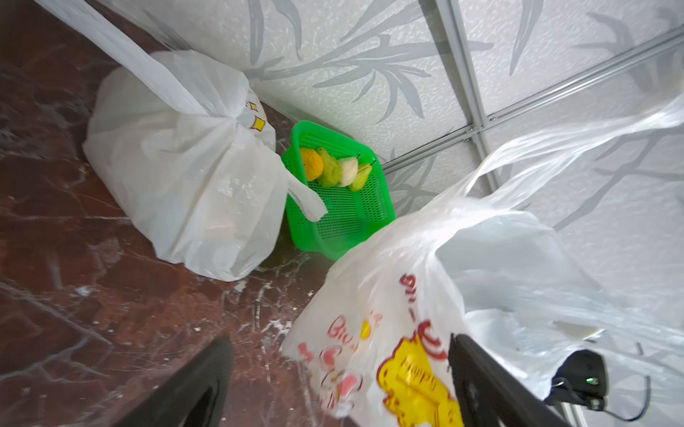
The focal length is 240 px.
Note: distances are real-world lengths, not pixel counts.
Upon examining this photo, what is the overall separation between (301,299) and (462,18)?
56.9cm

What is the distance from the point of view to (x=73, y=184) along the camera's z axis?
0.849 ft

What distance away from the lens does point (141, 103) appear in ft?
0.82

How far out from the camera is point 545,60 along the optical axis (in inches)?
23.03

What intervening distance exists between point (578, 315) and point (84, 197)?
52.6cm

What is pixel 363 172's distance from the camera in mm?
691

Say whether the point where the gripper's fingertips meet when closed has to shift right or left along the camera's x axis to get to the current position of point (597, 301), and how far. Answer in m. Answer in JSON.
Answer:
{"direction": "right", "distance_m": 0.251}

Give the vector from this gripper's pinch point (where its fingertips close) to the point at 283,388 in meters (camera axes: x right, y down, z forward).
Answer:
(-0.093, 0.218, 0.294)

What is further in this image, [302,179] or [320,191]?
[320,191]

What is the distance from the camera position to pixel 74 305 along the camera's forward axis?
23.6 centimetres

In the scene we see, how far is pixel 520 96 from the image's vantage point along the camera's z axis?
69.7 centimetres

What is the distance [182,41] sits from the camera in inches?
16.36

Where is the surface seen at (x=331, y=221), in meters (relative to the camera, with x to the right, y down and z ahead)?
(-0.022, 0.022, 0.613)

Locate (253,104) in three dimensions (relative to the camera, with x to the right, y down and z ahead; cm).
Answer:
(-11.9, -13.9, 32.8)

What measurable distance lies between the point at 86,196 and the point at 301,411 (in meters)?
0.42

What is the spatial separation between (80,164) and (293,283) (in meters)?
0.33

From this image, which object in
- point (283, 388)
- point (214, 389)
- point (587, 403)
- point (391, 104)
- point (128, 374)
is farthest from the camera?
point (391, 104)

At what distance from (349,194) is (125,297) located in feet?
1.78

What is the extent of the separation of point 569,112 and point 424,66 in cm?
44.8

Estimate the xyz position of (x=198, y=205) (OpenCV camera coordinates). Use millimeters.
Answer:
(-160, -8, 269)

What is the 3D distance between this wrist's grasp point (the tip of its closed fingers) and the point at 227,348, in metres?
0.04

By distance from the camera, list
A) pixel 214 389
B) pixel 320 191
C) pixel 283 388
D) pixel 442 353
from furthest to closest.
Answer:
pixel 320 191
pixel 283 388
pixel 442 353
pixel 214 389

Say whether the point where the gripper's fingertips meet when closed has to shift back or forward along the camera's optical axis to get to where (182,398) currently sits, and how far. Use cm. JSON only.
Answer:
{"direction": "back", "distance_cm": 2.7}

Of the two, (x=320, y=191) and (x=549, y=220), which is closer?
(x=320, y=191)

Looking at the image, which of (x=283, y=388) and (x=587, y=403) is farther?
(x=283, y=388)

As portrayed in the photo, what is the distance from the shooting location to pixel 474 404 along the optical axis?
8.1cm

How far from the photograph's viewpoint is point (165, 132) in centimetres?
24.5
